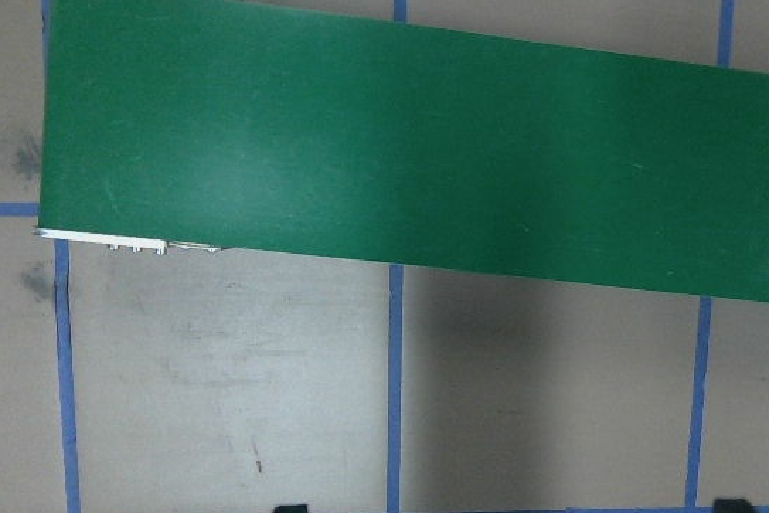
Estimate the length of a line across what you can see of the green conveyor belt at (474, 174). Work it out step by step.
True size ≈ 14.9 cm
Endpoints: (465, 270), (489, 37)
Size in pixels = √((489 - 465)² + (270 - 37)²) = 234 px
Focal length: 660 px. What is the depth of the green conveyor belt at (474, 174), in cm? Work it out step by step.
Depth = focal length × true size / size in pixels = 660 × 14.9 / 234 = 42.0 cm
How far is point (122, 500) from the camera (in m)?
0.497
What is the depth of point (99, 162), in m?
0.400
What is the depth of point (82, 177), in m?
0.401
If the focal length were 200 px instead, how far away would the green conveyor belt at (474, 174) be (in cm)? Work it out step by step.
Depth = focal length × true size / size in pixels = 200 × 14.9 / 234 = 12.7 cm
